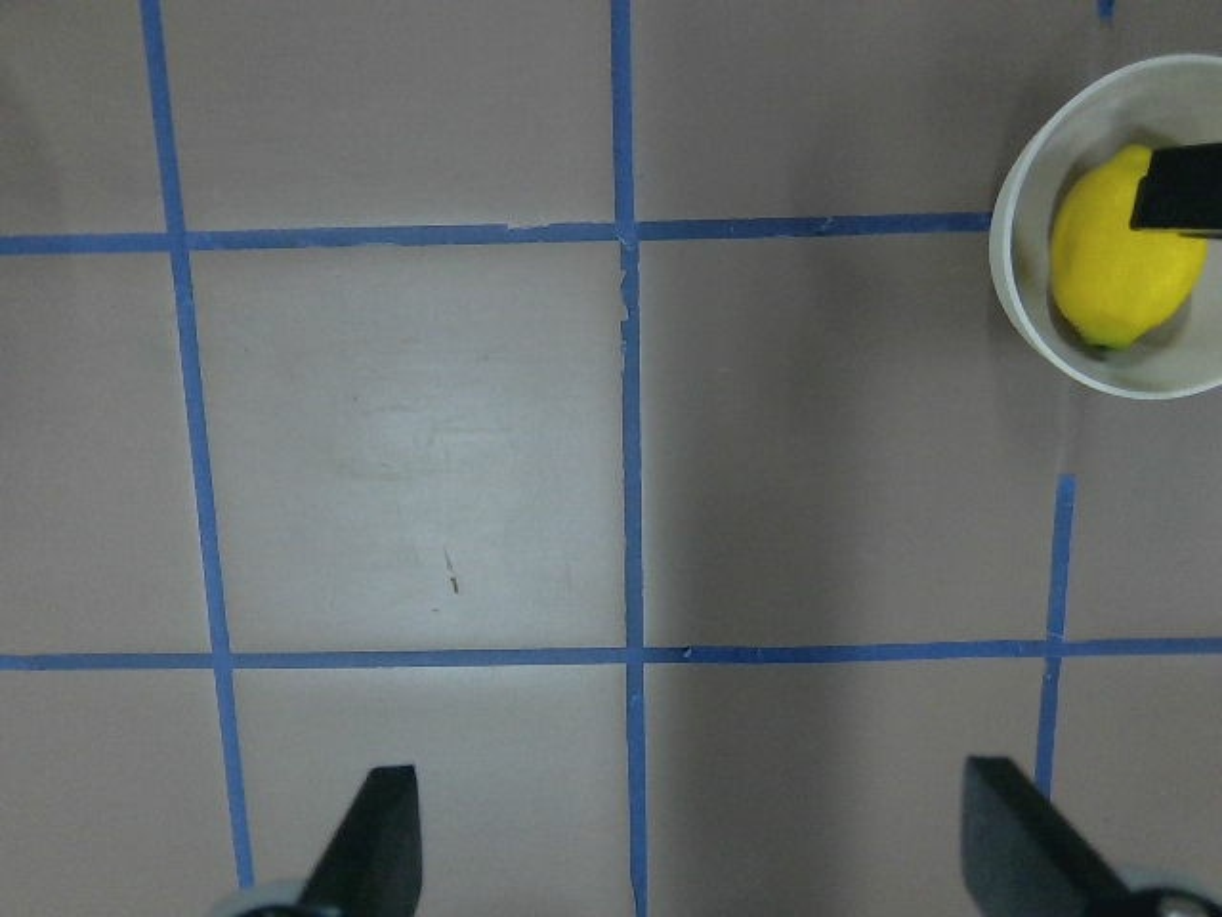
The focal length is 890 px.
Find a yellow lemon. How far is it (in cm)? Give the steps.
Position in the image: (1121, 281)
Endpoints: (1074, 185), (1166, 320)
Size in pixels = √((1166 − 1074)² + (320 − 185)²) = 163 px
Real size ≈ 7.7 cm
Distance from the camera = focal length × real size / size in pixels = 890 × 7.7 / 163 = 42.0 cm
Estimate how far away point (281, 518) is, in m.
0.499
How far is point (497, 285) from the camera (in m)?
0.471
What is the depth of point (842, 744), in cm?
52.0
